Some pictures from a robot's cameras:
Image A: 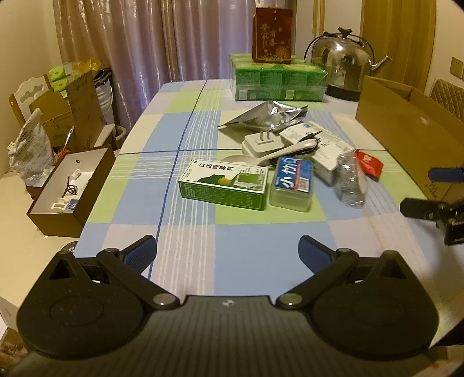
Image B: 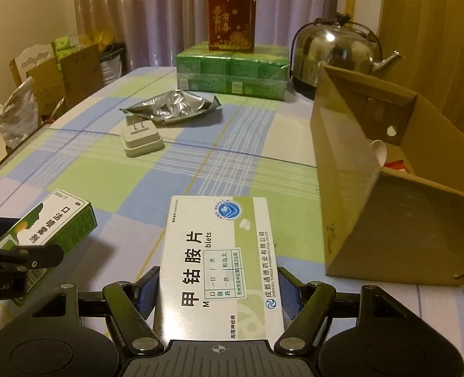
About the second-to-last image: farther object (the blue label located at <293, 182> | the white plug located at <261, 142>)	The white plug.
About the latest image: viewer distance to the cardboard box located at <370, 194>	15.9 centimetres.
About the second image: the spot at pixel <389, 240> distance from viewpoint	18.2 centimetres.
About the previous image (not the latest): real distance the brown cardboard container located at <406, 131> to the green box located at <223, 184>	38.2 centimetres.
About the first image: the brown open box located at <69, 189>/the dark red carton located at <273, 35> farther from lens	The brown open box.
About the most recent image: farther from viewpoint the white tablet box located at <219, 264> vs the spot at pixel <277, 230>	The spot at pixel <277, 230>.
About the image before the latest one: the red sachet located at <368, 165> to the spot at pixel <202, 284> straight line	33.0 centimetres.
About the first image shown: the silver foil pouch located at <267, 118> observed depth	42.1 centimetres.
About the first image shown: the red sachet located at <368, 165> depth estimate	32.8 centimetres.
